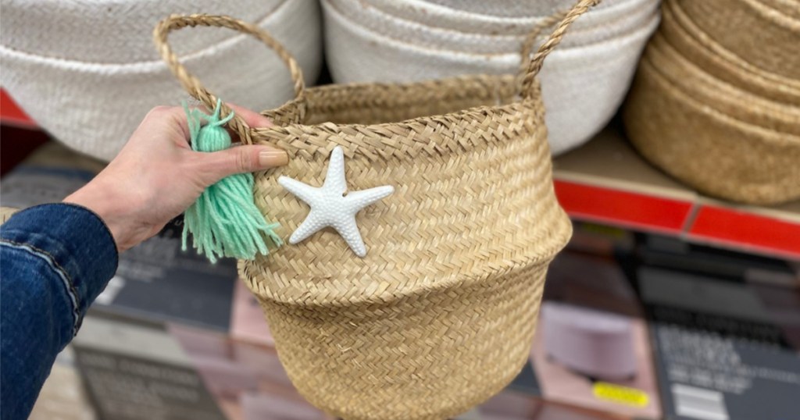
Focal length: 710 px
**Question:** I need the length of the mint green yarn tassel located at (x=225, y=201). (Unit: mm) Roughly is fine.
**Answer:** 123 mm

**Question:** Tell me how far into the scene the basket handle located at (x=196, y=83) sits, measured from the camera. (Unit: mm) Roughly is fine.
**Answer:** 550 mm

